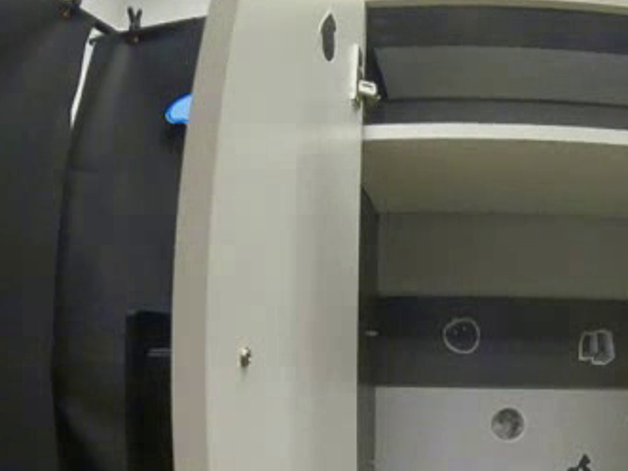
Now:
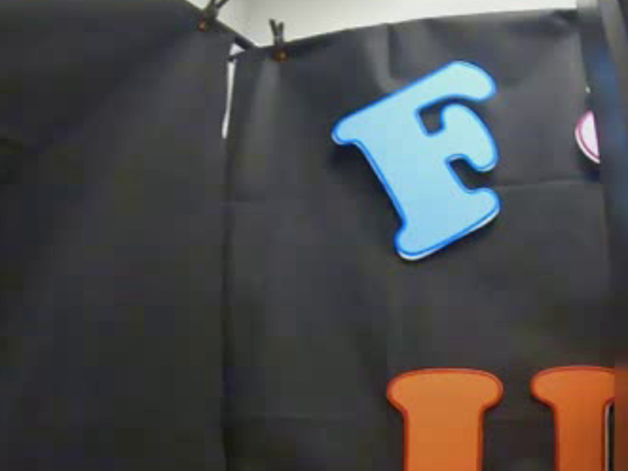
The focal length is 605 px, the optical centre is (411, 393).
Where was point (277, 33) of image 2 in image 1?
[134, 19]
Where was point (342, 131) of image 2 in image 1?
[175, 112]
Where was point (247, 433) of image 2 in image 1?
[74, 379]
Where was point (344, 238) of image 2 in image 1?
[165, 207]
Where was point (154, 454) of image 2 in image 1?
out of view
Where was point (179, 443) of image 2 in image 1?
[13, 386]
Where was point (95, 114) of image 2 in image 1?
out of view
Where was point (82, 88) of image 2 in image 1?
out of view
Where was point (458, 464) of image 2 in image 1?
hidden
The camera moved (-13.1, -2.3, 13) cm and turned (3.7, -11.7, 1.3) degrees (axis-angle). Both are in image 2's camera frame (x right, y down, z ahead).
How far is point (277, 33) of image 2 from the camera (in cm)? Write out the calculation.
Match in image 1: (134, 19)
Lens distortion: too large to triangulate
Depth ≈ 93.5 cm
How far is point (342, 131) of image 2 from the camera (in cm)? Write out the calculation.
Match in image 1: (175, 112)
Lens distortion: too large to triangulate
Depth ≈ 92.2 cm
